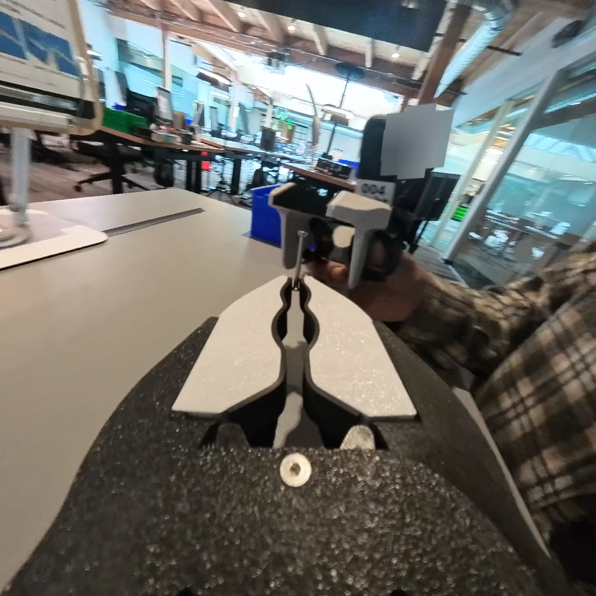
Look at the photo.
### Pick the nearer of the spot at pixel (322, 173) and the spot at pixel (216, 354).
spot at pixel (216, 354)

### Compute the depth difference, the spot at pixel (457, 56) minus the spot at pixel (503, 558). (in metres) A rough figure will do. Digits only.
3.7

### Estimate, in the real 3D scene, the distance from the spot at pixel (457, 56) to the spot at pixel (322, 173). (in metres) A rough figure will do. Digits only.
4.1

### Of the spot at pixel (324, 315) and the spot at pixel (548, 7), which sits deeper in the scene?
spot at pixel (548, 7)

### What's the distance between the spot at pixel (216, 354) and the spot at pixel (566, 205) (metres)? A rough figure will do. Digits only.
3.6

### Is the gap between the camera and the spot at pixel (566, 205) smaller than 2 m? Write 1 for yes and 0 for no.
0

